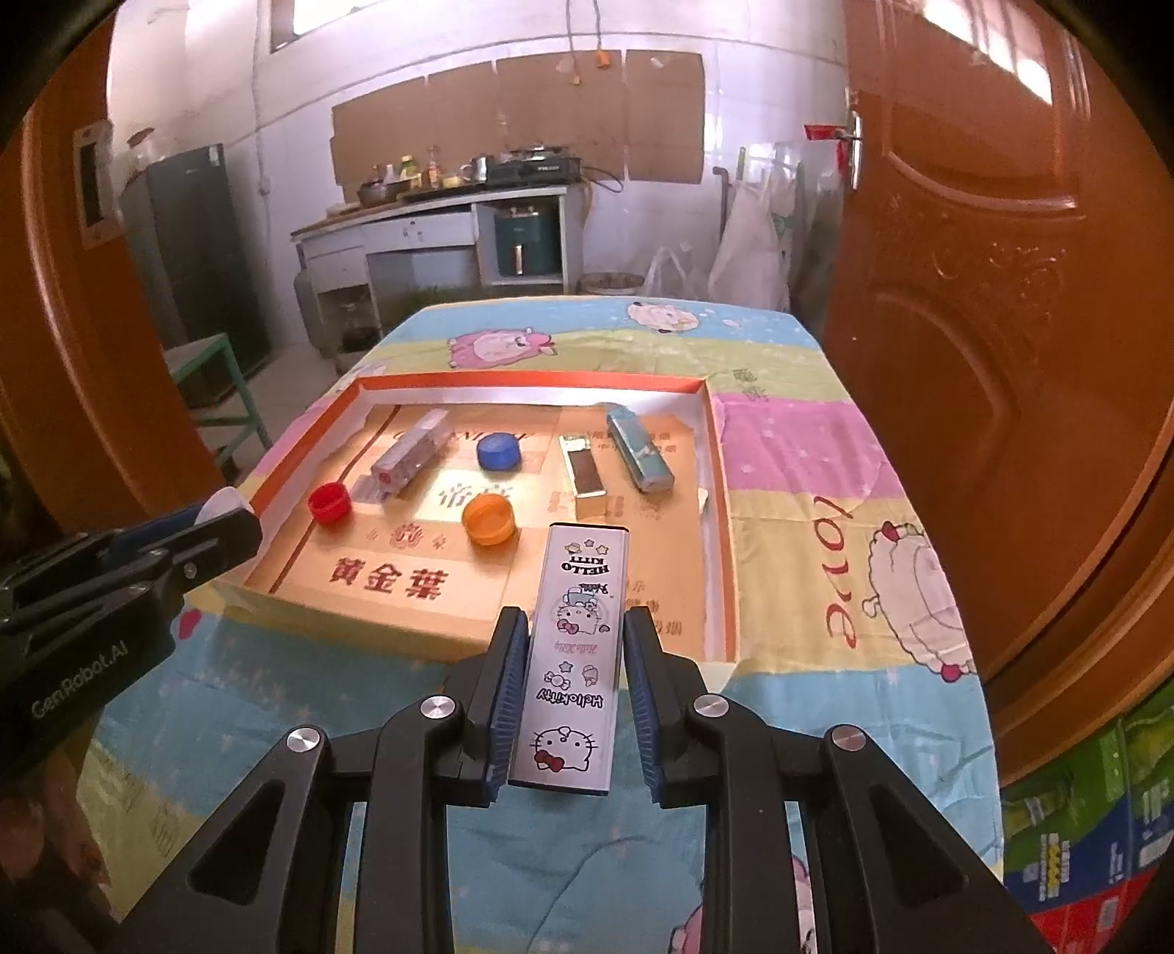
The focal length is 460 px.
[request] I want to know how far the orange cap is from the camera. Measure in mm. No need to be exact. Answer in a sentence.
[reply] Its depth is about 253 millimeters.
[request] Jaw opening for the orange cap? Measure in mm. No need to be exact. Tell me briefly.
[reply] Close to 30 millimeters.
[request] I'm wondering how far the orange cap at (486, 518) is from the slim white case at (564, 746). Measure in mm. No need to be exact. Tell me briefly.
[reply] Roughly 169 millimeters in a straight line.
[request] Give the depth of the slim white case relative to the camera. Measure in mm. No need to be exact. Tell me briefly.
[reply] Looks like 100 millimeters.
